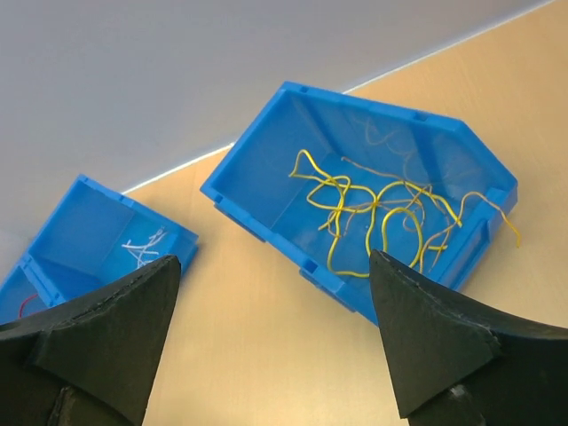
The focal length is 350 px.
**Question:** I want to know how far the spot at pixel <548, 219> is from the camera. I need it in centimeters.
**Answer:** Approximately 28.8cm.

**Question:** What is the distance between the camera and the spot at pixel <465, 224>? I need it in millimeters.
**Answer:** Approximately 264mm.

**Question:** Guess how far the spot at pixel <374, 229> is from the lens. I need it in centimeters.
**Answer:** Approximately 36.5cm.

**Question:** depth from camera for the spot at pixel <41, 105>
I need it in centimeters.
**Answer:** Approximately 50.9cm.

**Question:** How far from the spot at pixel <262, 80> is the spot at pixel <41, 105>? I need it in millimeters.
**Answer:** Approximately 329mm.

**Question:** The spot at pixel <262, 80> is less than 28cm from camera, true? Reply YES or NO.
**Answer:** NO.

